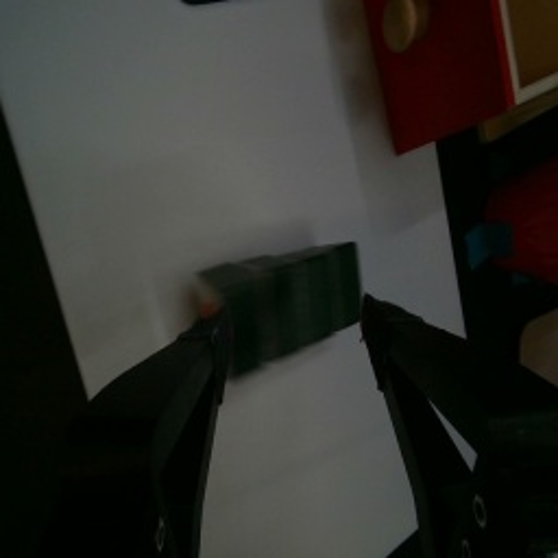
Point (282, 155) lies at a distance from the dark green sushi roll at pixel (284, 301) of about 82 mm.
The camera sees point (114, 68) at a depth of 186 mm.
The vector from point (114, 68) to point (423, 236) has a length of 230 mm.
The distance separating point (295, 397) and point (506, 243) is roughly 200 mm.
The camera's distance to the dark green sushi roll at pixel (284, 301) comes out to 180 mm.
The camera sees point (423, 236) at a depth of 269 mm.
The estimated depth of point (33, 371) from the camera is 175 mm.
The segment joining point (33, 371) and point (297, 251) has a length of 155 mm.
